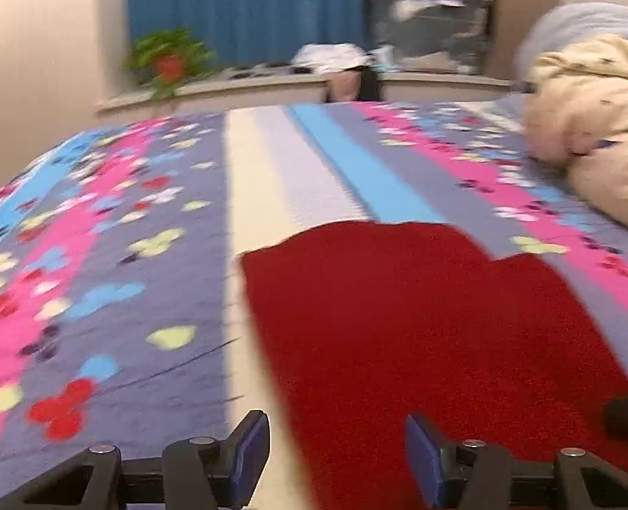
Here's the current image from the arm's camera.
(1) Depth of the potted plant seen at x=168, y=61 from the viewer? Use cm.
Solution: ~192 centimeters
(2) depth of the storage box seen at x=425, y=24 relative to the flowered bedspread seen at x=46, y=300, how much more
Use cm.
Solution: ~146 centimeters
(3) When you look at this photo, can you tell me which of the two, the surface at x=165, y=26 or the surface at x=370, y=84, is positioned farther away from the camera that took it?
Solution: the surface at x=165, y=26
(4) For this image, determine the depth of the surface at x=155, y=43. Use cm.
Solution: ~190 centimeters
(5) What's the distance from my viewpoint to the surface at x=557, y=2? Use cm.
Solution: ~180 centimeters
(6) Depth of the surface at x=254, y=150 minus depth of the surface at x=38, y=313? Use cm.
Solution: ~53 centimeters
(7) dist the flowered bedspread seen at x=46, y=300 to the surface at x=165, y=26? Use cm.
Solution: ~227 centimeters
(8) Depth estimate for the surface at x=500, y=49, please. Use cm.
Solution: ~196 centimeters
